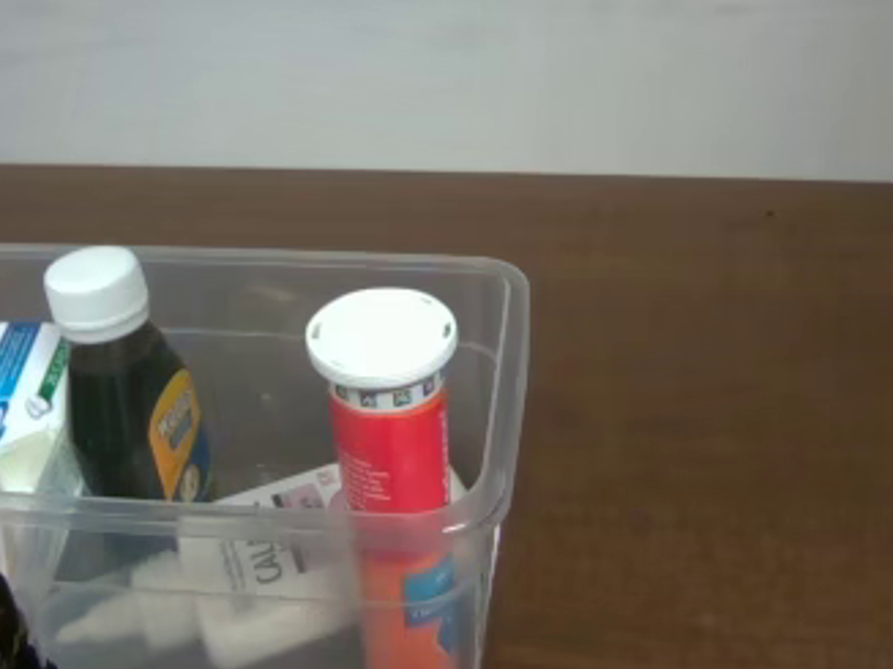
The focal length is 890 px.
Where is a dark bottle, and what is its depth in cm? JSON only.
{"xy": [140, 438], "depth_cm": 30.4}
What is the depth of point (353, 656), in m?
0.246
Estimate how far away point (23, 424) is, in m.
0.312
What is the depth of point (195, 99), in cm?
65.0
